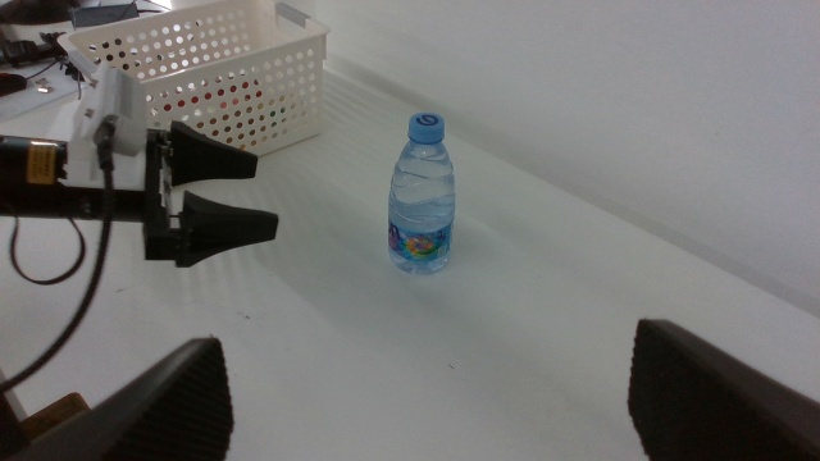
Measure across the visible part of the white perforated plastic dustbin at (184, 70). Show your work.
Real span ≈ 27.8 cm
Opposite edges: (73, 62), (320, 81)
Span in the image = √((320 − 73)² + (81 − 62)²) = 248 px
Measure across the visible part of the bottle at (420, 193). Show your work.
Real span ≈ 6.0 cm
Opposite edges: (390, 193), (454, 193)
Span in the image = 454 − 390 = 64 px
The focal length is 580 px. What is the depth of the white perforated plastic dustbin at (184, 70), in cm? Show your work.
Distance = focal length × real span ÷ span in the image = 580 × 27.8 ÷ 248 = 65.0 cm
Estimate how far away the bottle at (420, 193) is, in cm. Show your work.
Distance = focal length × real span ÷ span in the image = 580 × 6.0 ÷ 64 = 54.4 cm
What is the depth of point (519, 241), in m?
0.619
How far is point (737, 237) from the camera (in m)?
0.638
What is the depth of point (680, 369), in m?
0.098
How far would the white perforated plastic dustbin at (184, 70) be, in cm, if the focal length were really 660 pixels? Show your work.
Distance = focal length × real span ÷ span in the image = 660 × 27.8 ÷ 248 = 74.0 cm
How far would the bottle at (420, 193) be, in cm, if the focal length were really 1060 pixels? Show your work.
Distance = focal length × real span ÷ span in the image = 1060 × 6.0 ÷ 64 = 99.4 cm
